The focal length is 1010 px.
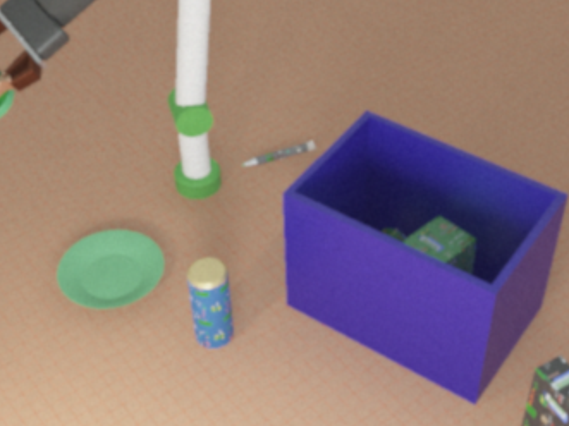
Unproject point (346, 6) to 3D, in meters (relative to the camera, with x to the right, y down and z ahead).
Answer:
(0.121, -0.404, 1.971)

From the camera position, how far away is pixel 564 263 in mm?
1481

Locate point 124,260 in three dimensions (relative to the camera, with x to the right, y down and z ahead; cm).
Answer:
(-23.5, 7.0, 150.3)

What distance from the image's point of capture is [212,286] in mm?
1294

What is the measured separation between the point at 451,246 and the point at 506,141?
0.387m

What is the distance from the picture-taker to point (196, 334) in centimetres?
137.7

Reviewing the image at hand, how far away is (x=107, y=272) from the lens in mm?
1487

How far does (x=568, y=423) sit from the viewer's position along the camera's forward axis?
3.707 feet

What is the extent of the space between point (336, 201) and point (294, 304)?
0.513 ft

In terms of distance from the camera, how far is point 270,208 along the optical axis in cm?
157.8

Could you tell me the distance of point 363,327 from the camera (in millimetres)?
1357

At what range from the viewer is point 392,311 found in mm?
1296

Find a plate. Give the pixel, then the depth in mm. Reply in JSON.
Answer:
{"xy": [110, 268], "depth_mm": 1492}

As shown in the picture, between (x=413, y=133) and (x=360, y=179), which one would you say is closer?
(x=413, y=133)

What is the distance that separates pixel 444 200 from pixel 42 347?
1.928 ft

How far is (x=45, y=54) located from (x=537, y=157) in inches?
31.42

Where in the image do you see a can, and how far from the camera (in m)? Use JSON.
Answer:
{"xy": [210, 303], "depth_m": 1.314}
